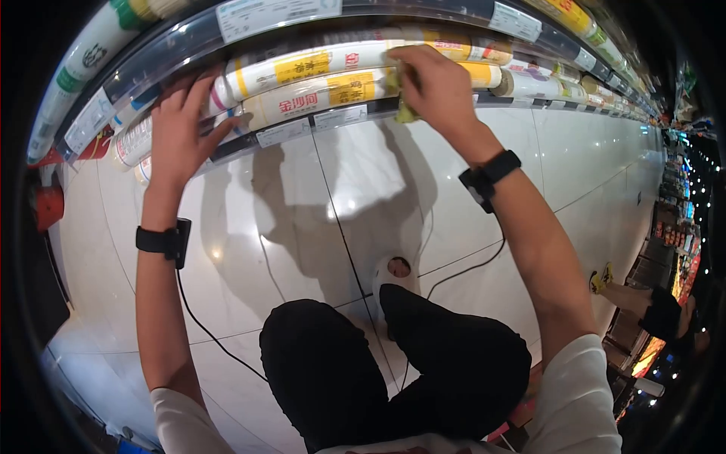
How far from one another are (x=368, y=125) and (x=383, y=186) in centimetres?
16.2

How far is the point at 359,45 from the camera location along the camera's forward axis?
9.11 inches

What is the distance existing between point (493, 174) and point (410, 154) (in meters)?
0.393

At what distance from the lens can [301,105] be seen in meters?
0.294

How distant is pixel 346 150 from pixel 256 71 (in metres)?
0.346

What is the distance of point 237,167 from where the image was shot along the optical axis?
48.6 centimetres

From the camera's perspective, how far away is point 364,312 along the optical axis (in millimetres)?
663

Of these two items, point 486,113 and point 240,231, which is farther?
point 486,113

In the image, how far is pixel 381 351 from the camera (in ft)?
2.334

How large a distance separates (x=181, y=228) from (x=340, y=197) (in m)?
0.394

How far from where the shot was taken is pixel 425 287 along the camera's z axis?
701 millimetres

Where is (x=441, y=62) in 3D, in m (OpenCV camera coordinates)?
(0.074, -0.184, 0.198)

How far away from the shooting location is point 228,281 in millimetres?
537

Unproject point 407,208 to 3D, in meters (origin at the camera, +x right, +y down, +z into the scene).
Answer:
(0.091, -0.058, 0.622)

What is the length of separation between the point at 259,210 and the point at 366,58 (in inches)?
16.85

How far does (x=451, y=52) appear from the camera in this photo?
0.926 feet

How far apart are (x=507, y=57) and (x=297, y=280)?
711 mm

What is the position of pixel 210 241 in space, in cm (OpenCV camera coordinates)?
(-43.3, 2.9, 50.6)

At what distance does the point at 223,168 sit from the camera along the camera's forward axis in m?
0.472
